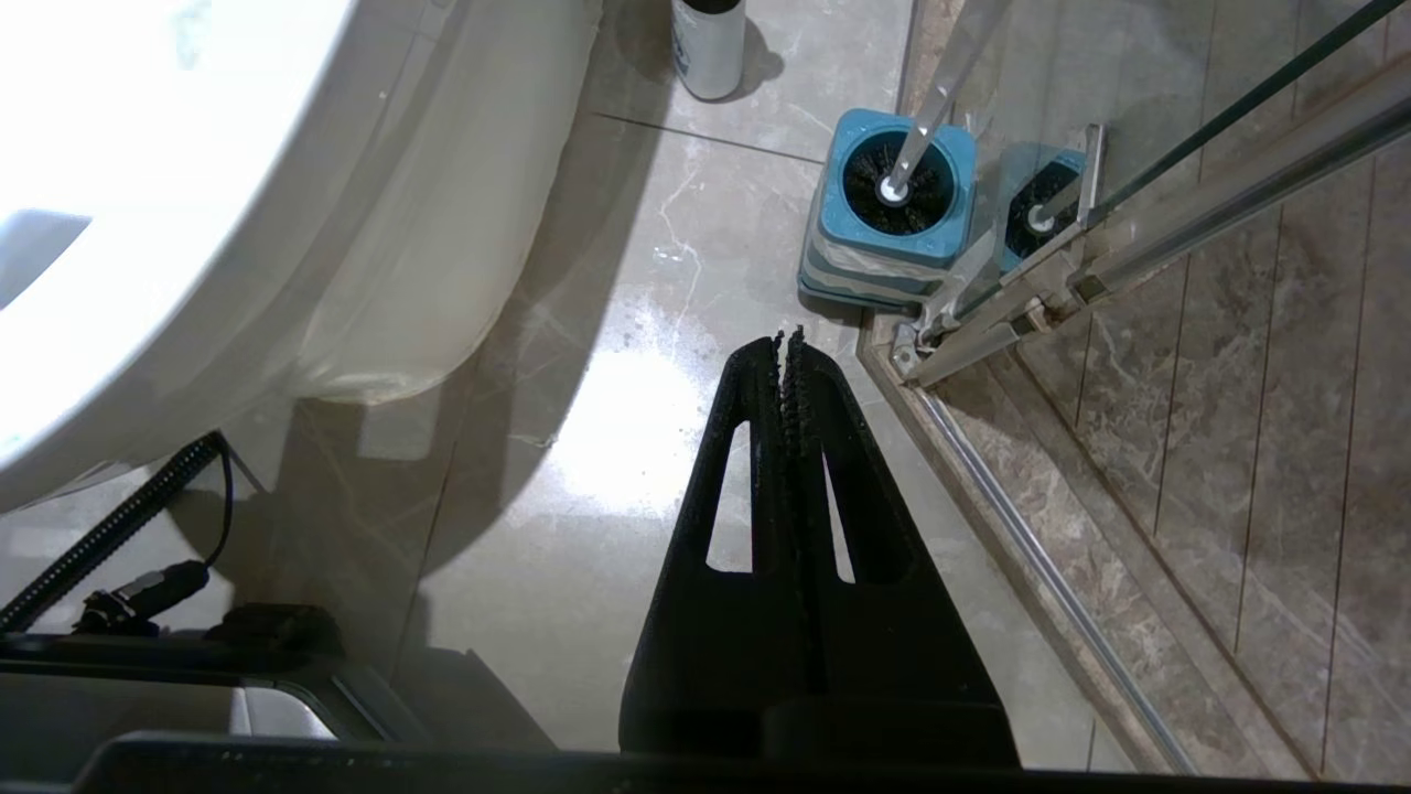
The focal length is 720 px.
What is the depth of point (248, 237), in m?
0.251
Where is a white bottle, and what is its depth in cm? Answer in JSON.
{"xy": [718, 81], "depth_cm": 61.8}
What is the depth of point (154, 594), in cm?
44.9
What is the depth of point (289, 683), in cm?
35.5
